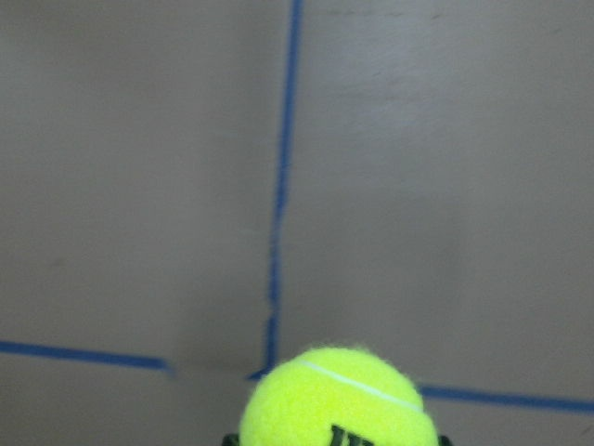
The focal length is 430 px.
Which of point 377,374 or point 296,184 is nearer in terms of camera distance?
point 377,374

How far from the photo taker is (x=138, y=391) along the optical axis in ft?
1.109

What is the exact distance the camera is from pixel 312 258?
0.345m

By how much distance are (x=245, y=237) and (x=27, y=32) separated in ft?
0.911

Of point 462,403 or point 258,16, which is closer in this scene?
point 462,403

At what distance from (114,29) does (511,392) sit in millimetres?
447

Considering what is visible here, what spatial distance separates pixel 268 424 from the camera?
0.148 meters

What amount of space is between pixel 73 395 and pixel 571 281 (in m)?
0.401

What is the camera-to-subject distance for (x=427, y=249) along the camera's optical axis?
0.341 metres

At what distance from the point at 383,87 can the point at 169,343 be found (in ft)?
0.897

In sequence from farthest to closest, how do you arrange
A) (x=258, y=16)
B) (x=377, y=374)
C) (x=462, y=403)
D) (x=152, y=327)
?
(x=258, y=16) > (x=152, y=327) > (x=462, y=403) > (x=377, y=374)

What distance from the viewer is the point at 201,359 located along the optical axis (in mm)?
339

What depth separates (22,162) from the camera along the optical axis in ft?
1.216

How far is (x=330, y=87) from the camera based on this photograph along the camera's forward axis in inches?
14.35

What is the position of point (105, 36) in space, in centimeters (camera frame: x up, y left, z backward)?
(16.5, 17.2, -38.3)

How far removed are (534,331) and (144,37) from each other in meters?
0.405

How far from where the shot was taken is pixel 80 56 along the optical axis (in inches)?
15.03

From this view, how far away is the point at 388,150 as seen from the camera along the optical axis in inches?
13.93

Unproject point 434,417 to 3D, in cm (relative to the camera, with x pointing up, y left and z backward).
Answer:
(-14.8, -10.3, -32.3)

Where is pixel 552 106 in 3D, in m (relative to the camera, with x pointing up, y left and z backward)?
(0.095, -0.209, -0.351)

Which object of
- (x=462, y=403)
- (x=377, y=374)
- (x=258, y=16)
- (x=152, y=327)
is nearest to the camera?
(x=377, y=374)

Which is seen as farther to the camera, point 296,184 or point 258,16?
point 258,16

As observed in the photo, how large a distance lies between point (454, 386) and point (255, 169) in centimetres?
23.1
